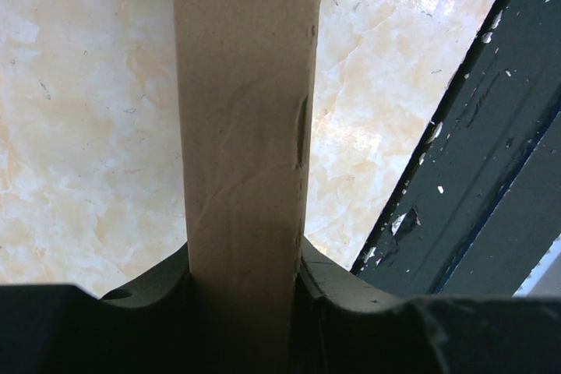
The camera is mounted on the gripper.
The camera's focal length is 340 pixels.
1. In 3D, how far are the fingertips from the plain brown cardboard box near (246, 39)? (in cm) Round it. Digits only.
10
